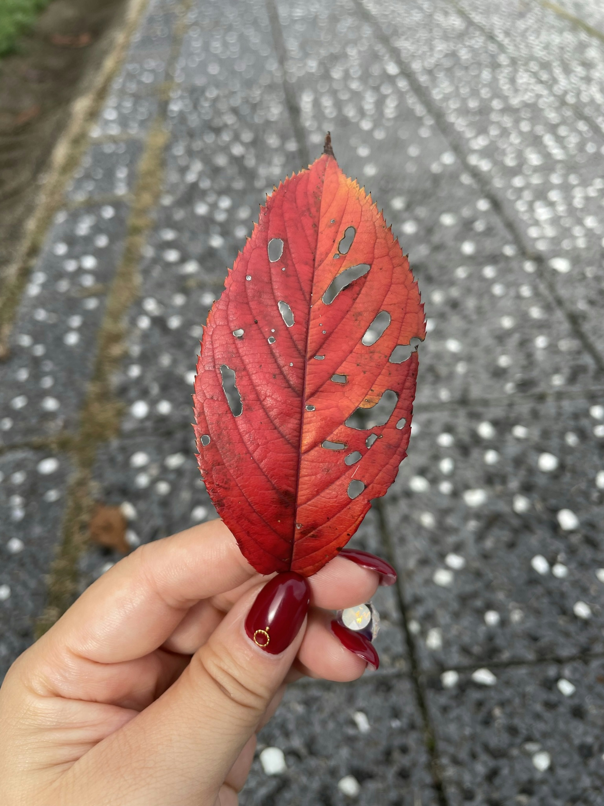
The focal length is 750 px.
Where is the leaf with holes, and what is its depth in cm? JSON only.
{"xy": [309, 373], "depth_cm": 14.2}
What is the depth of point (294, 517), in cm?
14.9
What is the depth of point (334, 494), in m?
0.148
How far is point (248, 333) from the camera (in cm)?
14.0
